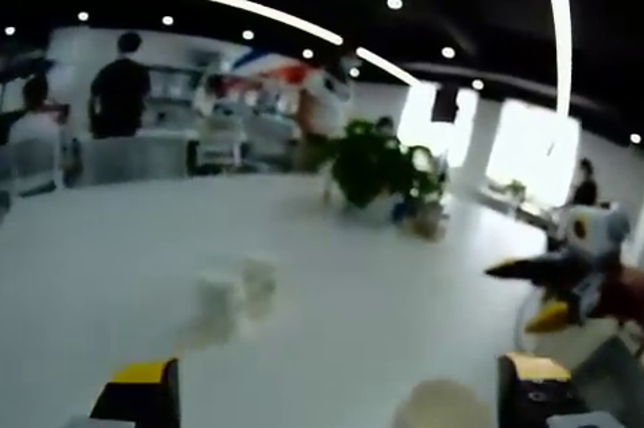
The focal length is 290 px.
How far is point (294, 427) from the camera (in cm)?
23.3
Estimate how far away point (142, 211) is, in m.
0.623
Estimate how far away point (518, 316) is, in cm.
49.8
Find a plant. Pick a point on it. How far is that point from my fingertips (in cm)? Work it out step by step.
Where the fingertips would meet: at (326, 350), depth ≈ 12.4 cm
Plant: at (372, 164), depth ≈ 76.4 cm
Ahead = object depth − fingertip depth = 76.4 − 12.4 = 64.0 cm
Right of the fingertips ≈ 11.2 cm
Down from the fingertips ≈ -25.6 cm
Total distance = √(ahead² + right² + down²) = √(64.0² + 11.2² + (-25.6)²) = 69.8 cm
